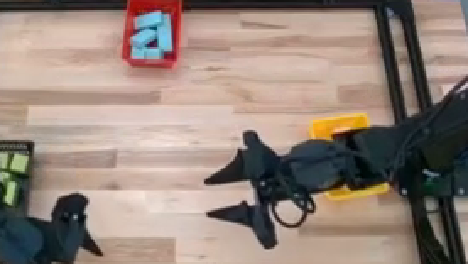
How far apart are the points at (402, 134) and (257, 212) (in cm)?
22.7
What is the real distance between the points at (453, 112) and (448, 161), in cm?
22.0
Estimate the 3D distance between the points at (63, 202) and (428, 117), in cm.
54.3
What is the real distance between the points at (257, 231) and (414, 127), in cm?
25.5
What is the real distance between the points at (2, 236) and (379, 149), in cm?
51.3
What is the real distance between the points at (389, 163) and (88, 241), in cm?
45.9
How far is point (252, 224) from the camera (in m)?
0.751
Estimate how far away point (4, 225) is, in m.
0.664
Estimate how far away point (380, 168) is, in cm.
74.3
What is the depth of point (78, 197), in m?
0.824
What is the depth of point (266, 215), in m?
0.757
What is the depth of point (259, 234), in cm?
74.2
